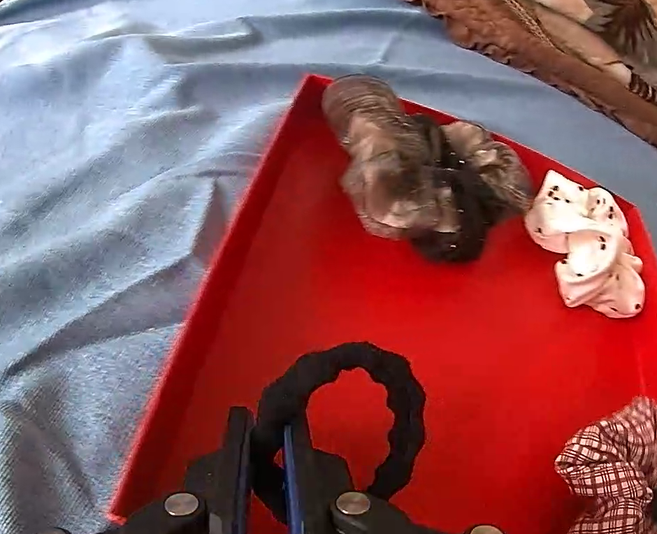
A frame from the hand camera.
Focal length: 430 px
Q: How far away from the viewer does the red tray at (412, 329) sit?
A: 7.0 inches
Q: Quick one: the surface at (281, 238) or the surface at (513, 493), which is farther out from the camera?
A: The surface at (281, 238)
Q: Where along the depth axis is the grey-black scrunchie at (419, 175), counting from the camera?
A: 6.8 inches
Q: Camera distance of the white dotted scrunchie at (590, 252)?
A: 7.6 inches
Q: Straight-line distance, the grey-black scrunchie at (419, 175) to the white dotted scrunchie at (590, 252)?
A: 4.1 inches
Q: Tell me how far it is between the red tray at (412, 329) and the surface at (498, 414).
A: 2.0 inches
